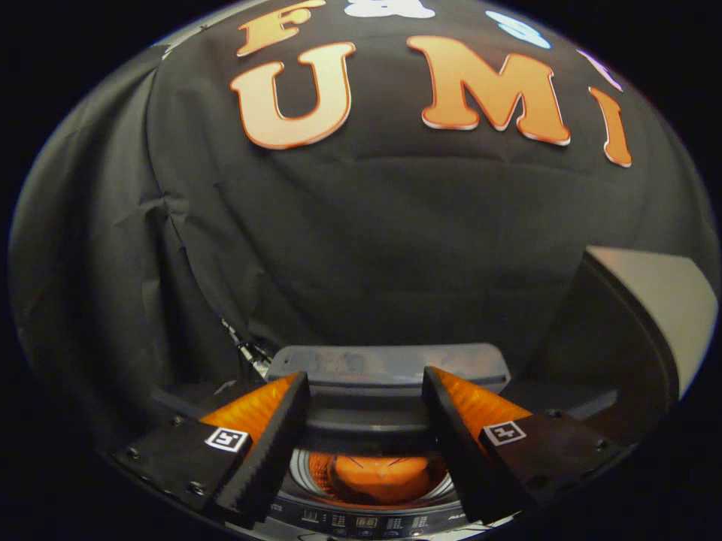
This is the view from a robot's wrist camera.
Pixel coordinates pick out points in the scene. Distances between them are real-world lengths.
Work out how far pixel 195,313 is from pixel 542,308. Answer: 103.8 cm
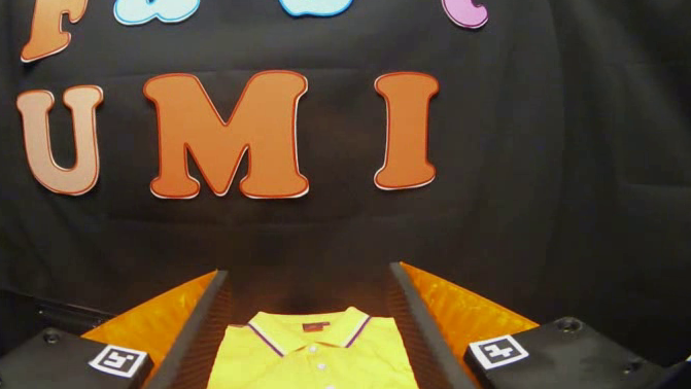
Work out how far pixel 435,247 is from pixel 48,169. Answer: 118.3 cm
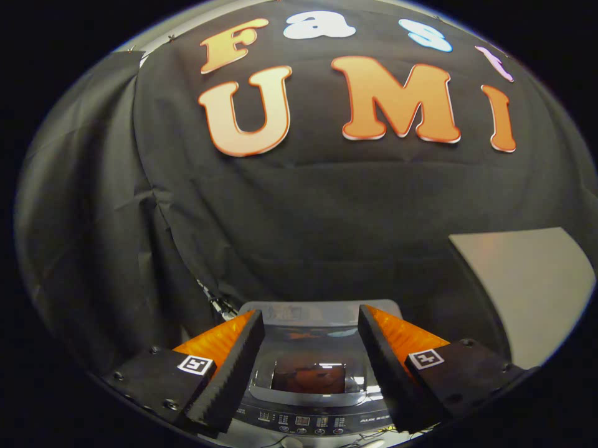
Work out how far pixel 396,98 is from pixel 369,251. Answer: 54.7 cm
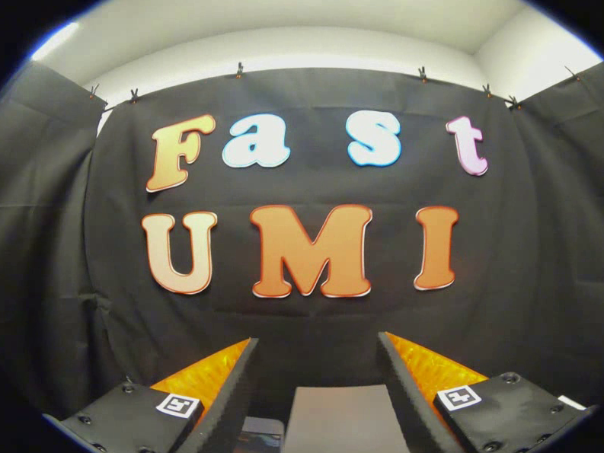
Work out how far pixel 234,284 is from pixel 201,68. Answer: 117.3 cm
